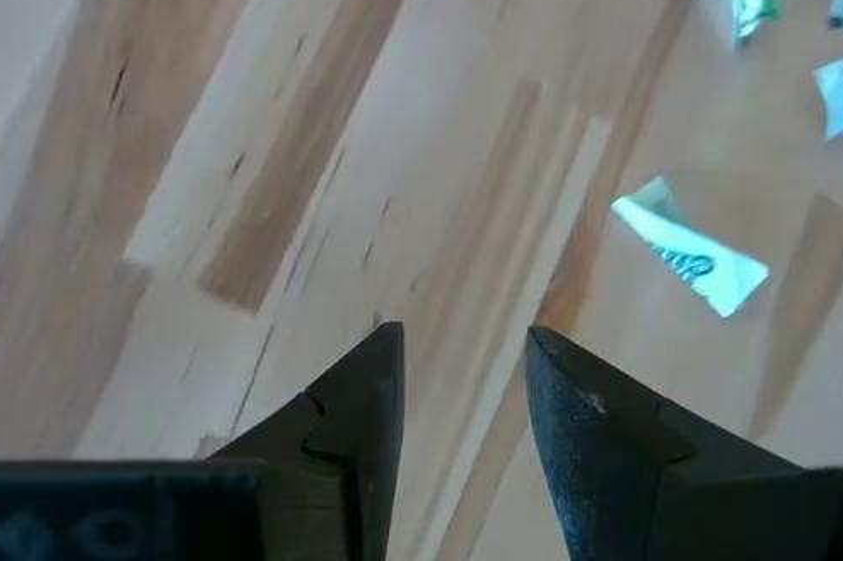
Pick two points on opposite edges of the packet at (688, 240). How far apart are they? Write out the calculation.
Real size ≈ 5.8 cm
Opposite edges: (637, 192), (748, 296)
Size in the image = √((748 − 637)² + (296 − 192)²) = 152 px
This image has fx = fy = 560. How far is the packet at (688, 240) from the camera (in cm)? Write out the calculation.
Distance = focal length × real size ÷ size in the image = 560 × 5.8 ÷ 152 = 21.4 cm
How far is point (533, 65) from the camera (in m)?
0.20
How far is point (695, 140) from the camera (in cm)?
21.2
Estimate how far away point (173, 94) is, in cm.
17.0
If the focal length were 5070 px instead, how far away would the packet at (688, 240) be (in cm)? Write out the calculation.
Distance = focal length × real size ÷ size in the image = 5070 × 5.8 ÷ 152 = 193.5 cm
